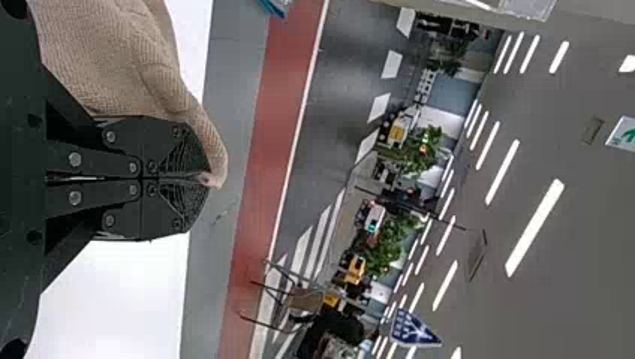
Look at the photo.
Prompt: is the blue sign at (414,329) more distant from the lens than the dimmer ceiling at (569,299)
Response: Yes.

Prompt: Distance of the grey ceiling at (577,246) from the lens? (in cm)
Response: Depth: 280.7 centimeters.

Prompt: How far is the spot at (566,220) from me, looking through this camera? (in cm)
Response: I'd estimate 312.7 centimeters.

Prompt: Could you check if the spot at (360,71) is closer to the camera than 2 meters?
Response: No.

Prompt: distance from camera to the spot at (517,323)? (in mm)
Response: It's roughly 3319 millimeters from the lens.

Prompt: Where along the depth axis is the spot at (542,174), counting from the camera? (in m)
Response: The depth is 4.135 meters.

